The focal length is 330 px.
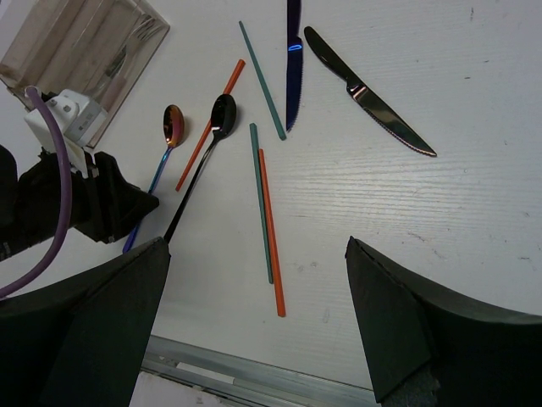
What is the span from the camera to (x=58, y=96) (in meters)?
0.288

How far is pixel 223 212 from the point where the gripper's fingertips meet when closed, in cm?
25.1

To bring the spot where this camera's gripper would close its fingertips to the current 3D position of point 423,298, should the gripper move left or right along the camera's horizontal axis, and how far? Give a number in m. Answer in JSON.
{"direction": "right", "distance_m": 0.044}

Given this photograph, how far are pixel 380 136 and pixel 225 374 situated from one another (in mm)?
300

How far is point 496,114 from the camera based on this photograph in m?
0.295

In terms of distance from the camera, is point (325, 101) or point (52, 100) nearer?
point (52, 100)

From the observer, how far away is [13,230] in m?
0.281

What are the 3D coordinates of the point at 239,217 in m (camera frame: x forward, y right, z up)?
(0.384, -0.037, -0.010)

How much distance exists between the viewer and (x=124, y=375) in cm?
10.5

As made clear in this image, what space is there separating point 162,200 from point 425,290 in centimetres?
39.6

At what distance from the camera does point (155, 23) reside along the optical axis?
0.500 meters

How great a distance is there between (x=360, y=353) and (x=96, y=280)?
274 mm

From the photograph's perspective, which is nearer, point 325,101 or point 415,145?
point 415,145

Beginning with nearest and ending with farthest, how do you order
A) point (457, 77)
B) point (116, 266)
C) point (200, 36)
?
point (116, 266), point (457, 77), point (200, 36)

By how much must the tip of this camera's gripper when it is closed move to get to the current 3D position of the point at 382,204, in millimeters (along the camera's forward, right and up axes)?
(172, 114, 20)

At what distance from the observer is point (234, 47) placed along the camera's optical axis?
435 mm

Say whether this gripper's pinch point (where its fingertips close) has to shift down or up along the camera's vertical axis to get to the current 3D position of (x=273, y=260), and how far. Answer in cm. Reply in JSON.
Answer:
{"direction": "down", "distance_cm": 3.9}

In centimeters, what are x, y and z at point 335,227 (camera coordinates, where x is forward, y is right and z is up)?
(33.6, 6.5, -1.9)

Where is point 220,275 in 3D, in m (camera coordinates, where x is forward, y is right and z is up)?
(0.380, -0.058, -0.077)

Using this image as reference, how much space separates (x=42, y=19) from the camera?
0.577 meters

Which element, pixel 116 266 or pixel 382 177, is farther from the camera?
pixel 382 177

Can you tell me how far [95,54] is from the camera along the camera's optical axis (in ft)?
1.813

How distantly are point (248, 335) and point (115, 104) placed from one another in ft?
1.304

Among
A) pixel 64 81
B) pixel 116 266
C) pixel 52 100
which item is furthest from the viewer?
pixel 64 81

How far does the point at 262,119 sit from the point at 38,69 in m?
0.472

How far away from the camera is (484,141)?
0.968 feet

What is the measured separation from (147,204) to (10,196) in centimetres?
16.3
